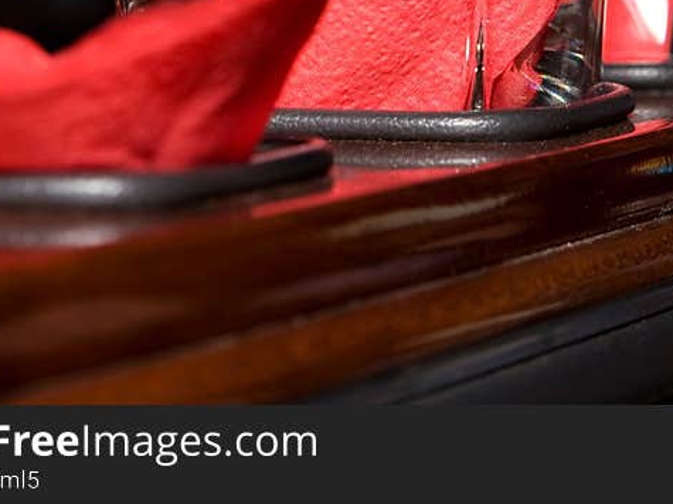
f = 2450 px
Question: So how far is point 92,373 from the black rubber ring @ 461,123? In metres, please. Answer in a sentence.
Answer: The direct distance between point 92,373 and the black rubber ring @ 461,123 works out to 0.120 m.

Question: distance from camera to the black rubber ring @ 461,123? In metres, please. Answer in a sentence.
Answer: Looking through the camera, the black rubber ring @ 461,123 is about 0.461 m away.

Question: Depth estimate for point 269,235, please. In metres, please. Answer in a sentence.
Answer: Point 269,235 appears at a camera distance of 0.384 m.

Question: Tell me which of point 349,60 and point 92,373 is more distant from the lens. Answer in a sentence.
Answer: Of point 349,60 and point 92,373, the more distant from the viewpoint is point 349,60.

